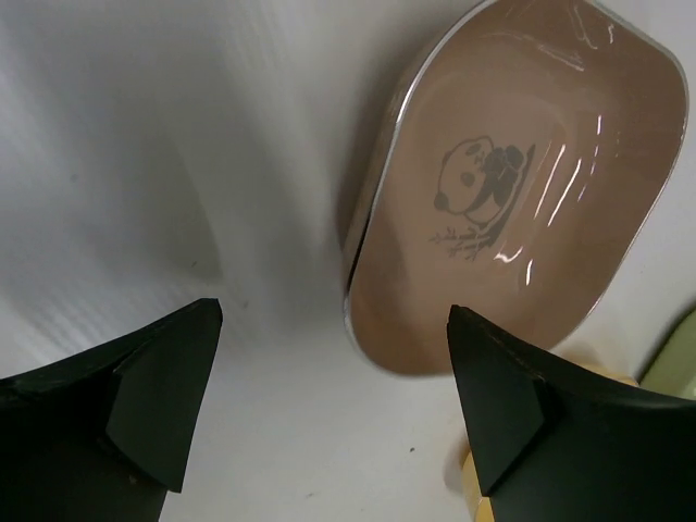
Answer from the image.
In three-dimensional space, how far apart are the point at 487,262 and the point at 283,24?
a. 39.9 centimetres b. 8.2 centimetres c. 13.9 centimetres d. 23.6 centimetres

c

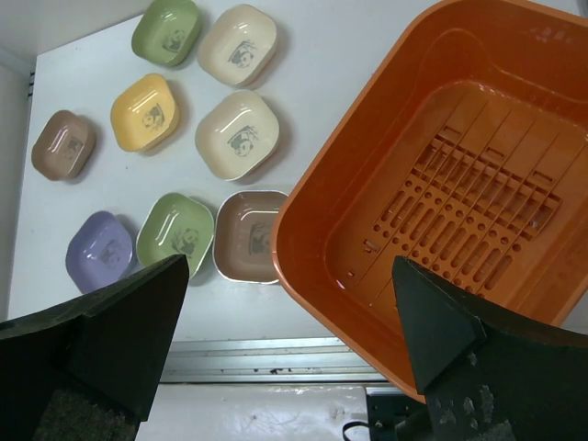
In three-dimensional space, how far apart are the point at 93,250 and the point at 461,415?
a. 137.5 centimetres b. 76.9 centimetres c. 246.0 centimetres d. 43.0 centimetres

b

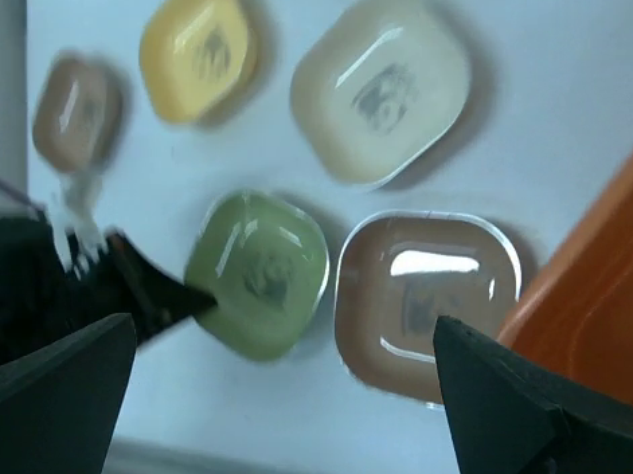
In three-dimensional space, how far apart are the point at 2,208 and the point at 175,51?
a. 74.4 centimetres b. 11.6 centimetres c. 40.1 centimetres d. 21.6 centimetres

c

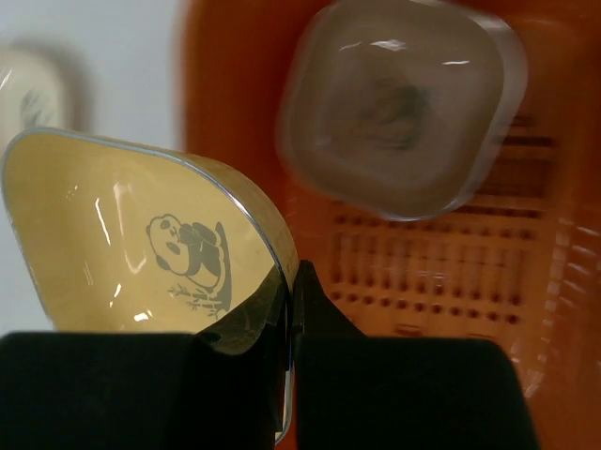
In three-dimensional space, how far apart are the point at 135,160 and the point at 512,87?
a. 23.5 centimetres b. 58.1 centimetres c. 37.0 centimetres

a

